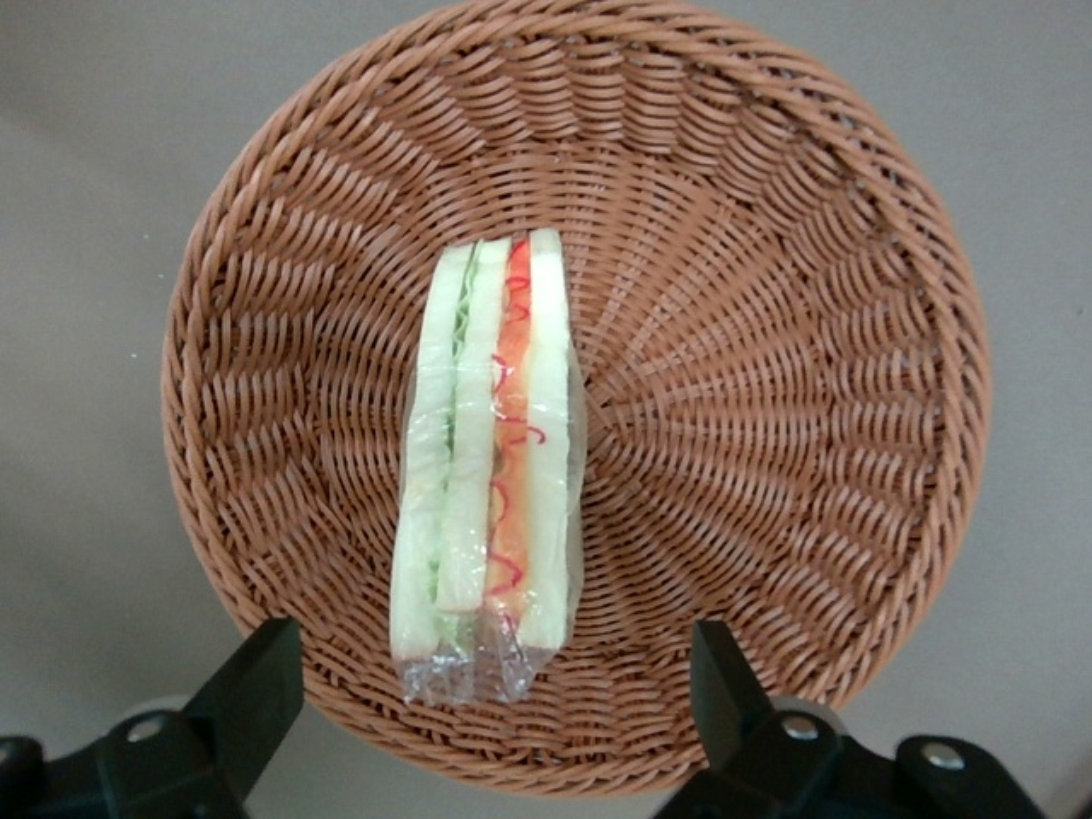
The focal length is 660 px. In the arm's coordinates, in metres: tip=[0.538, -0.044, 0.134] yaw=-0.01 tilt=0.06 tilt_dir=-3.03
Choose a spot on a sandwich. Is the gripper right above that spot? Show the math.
Sandwich: at (487, 461)
Where the gripper would land: (506, 612)
Gap right in the image: about -0.007 m
Gap up in the image: about 0.035 m
Image right, in the arm's axes = (cos(yaw), sin(yaw)) = (cos(-0.01), sin(-0.01)) = (1.000, -0.010)
Image up, in the arm's axes = (-sin(yaw), cos(yaw)) = (0.010, 1.000)
Move = gap right * image right + gap up * image up = -0.007 * (1.000, -0.010) + 0.035 * (0.010, 1.000) = (-0.007, 0.035) m
Target = tip + move = (0.538, -0.044) + (-0.007, 0.035) = (0.531, -0.009) m
Length of the move = sqrt((-0.007)^2 + 0.035^2) = 0.036 m
Lined up (within 0.02 m)? 0.036 >= 0.02, so no
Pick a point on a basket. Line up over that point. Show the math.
Basket: at (768, 393)
Where the gripper would land: (506, 612)
Gap right in the image: about 0.095 m
Gap up in the image: about 0.043 m
Image right, in the arm's axes = (cos(yaw), sin(yaw)) = (cos(-0.01), sin(-0.01)) = (1.000, -0.010)
Image up, in the arm's axes = (-sin(yaw), cos(yaw)) = (0.010, 1.000)
Move = gap right * image right + gap up * image up = 0.095 * (1.000, -0.010) + 0.043 * (0.010, 1.000) = (0.095, 0.042) m
Target = tip + move = (0.538, -0.044) + (0.095, 0.042) = (0.633, -0.002) m
Length of the move = sqrt(0.095^2 + 0.042^2) = 0.104 m
Lined up already (within 0.02 m)? 0.104 >= 0.02, so no
